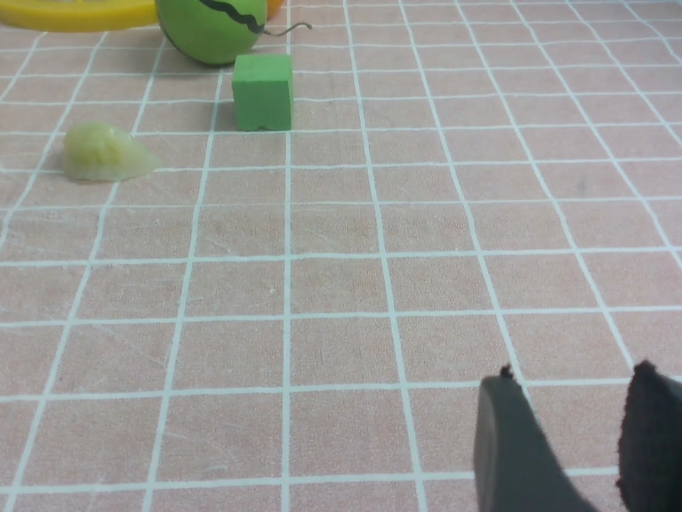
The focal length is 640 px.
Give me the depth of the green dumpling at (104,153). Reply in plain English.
Seen from the camera, the green dumpling at (104,153) lies at a depth of 36.7 centimeters.
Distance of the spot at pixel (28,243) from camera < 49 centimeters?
Yes.
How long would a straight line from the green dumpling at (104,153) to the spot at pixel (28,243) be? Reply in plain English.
The green dumpling at (104,153) and the spot at pixel (28,243) sit about 6.8 centimeters from each other.
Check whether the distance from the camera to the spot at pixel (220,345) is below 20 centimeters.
No.
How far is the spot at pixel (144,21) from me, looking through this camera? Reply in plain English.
In camera coordinates, the spot at pixel (144,21) has a depth of 53.0 centimeters.
